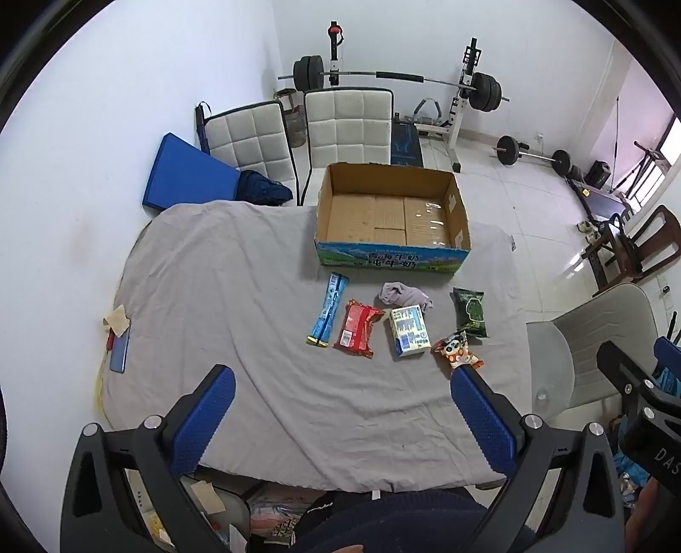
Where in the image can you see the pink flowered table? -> Not visible.
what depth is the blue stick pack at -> 499 mm.
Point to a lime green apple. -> Not in frame.
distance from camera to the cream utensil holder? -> Cream utensil holder not visible.
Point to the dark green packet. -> column 469, row 312
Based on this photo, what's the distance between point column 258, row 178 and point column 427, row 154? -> 1432 mm.
